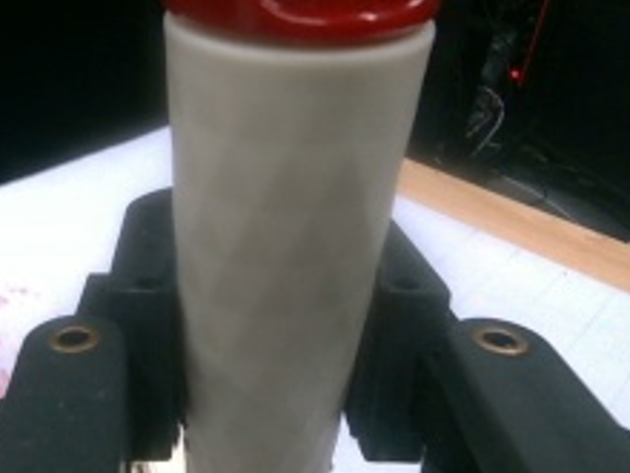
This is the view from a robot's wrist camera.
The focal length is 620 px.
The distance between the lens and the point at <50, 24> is 94.4 cm.
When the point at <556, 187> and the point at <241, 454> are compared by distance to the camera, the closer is the point at <241, 454>.
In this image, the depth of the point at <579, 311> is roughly 40.1 cm.
